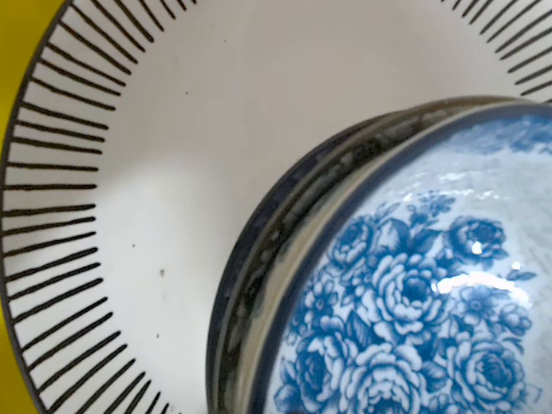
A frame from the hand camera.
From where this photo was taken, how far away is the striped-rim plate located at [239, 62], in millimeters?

Depth: 176 millimeters.

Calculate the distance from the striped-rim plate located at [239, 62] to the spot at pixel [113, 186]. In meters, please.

I get 0.056 meters.

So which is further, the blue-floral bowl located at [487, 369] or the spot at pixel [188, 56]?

The more distant is the spot at pixel [188, 56].

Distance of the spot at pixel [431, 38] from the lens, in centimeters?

Roughly 18.6 centimeters from the viewpoint.

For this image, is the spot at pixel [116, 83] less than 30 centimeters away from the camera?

Yes.

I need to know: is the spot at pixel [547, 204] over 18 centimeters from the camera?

No.

